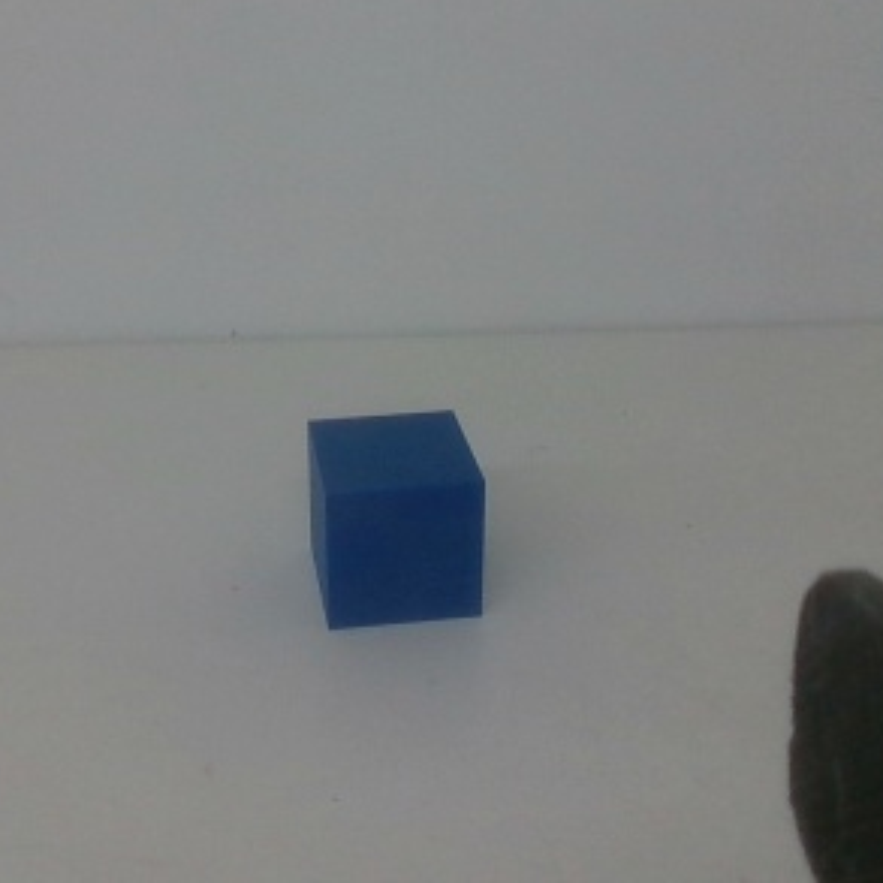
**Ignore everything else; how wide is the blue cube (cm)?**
5.7 cm

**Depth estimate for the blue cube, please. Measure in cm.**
45.0 cm

